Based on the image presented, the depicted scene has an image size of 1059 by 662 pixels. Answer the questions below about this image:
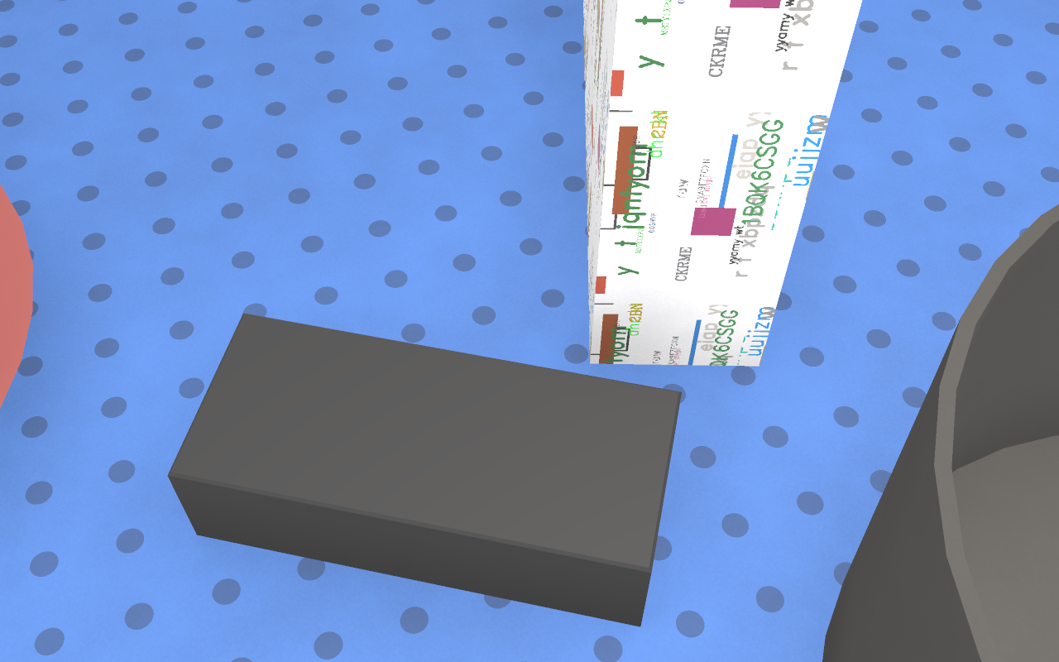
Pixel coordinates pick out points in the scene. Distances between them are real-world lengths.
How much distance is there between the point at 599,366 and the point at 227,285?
12.3cm

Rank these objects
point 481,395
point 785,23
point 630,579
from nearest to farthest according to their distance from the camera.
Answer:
point 785,23 < point 630,579 < point 481,395

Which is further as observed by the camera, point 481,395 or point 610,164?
point 481,395

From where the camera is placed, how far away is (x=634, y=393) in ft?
1.007

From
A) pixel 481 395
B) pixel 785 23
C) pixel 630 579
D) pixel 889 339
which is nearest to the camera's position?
pixel 785 23

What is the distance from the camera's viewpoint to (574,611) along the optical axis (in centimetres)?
30.4

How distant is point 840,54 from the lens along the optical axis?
0.257m

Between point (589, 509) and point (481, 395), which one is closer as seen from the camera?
point (589, 509)

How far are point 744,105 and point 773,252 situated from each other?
0.179 feet

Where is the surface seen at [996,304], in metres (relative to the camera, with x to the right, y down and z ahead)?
(0.097, -0.006, 0.240)

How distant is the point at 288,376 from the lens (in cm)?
31.0

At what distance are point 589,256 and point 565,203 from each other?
0.034 meters

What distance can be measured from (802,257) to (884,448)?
0.245 ft

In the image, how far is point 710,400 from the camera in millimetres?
347

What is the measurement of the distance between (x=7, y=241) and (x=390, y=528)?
0.167 metres

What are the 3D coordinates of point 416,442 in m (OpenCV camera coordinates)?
(-0.029, 0.029, 0.298)

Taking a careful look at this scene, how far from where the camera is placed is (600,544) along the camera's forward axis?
0.919ft

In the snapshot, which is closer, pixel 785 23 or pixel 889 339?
pixel 785 23

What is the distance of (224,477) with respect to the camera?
0.291 metres

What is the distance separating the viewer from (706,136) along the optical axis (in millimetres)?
278

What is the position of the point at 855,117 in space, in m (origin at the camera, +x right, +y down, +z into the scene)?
(0.120, -0.078, 0.422)

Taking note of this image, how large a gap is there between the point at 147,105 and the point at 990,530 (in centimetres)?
32.0

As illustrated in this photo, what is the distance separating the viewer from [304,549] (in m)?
0.310
